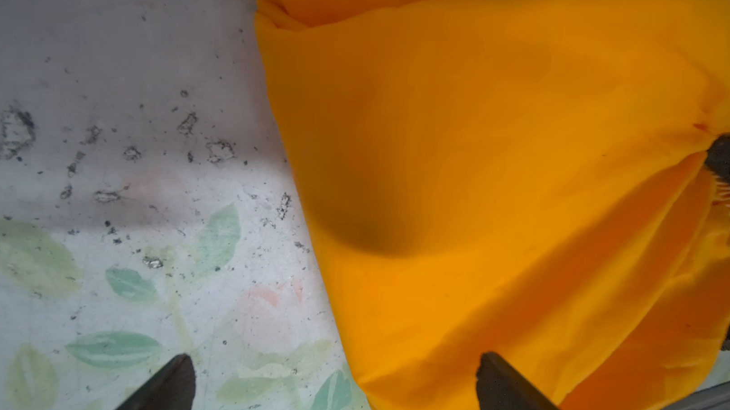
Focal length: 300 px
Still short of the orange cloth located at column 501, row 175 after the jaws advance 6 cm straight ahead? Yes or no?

No.

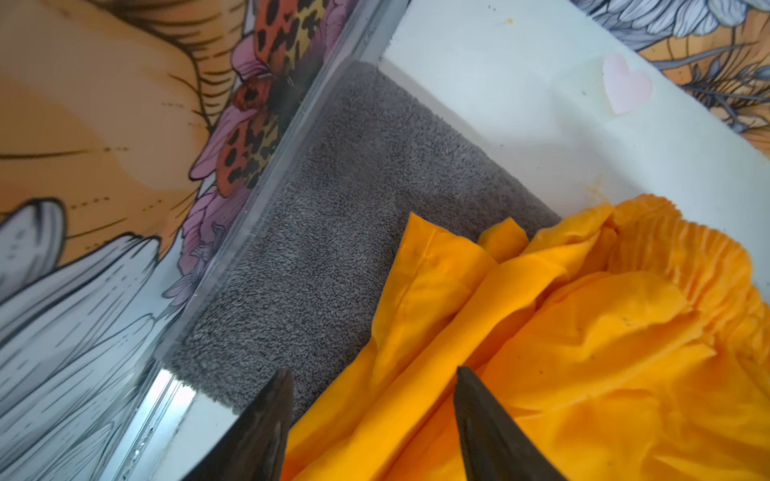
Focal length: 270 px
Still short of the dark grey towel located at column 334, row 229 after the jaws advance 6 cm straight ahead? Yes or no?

Yes.

